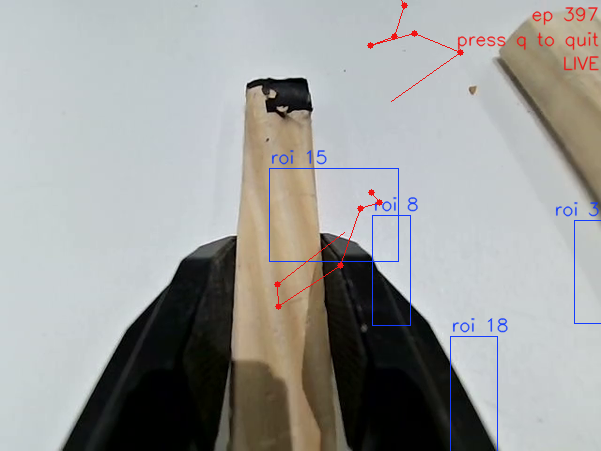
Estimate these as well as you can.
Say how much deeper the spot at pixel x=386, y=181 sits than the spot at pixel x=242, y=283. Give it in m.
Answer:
My estimate is 0.029 m.
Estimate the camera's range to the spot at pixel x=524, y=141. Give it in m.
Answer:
Looks like 0.128 m.
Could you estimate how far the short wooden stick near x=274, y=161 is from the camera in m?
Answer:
0.103 m or so.
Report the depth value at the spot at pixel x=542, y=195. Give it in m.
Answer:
It's roughly 0.115 m from the lens.
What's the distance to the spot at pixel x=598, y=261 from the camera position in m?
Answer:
The spot at pixel x=598, y=261 sits about 0.103 m away.
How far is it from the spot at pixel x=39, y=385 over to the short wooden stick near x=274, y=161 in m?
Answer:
0.100 m or so.
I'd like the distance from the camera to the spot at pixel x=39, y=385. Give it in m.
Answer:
The depth is 0.082 m.
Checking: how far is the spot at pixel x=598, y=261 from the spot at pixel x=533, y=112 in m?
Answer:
Roughly 0.075 m in a straight line.
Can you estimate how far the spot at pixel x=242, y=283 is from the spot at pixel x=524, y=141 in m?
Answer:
Straight line: 0.138 m.
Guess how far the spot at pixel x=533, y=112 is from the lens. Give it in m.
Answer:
Estimated at 0.135 m.
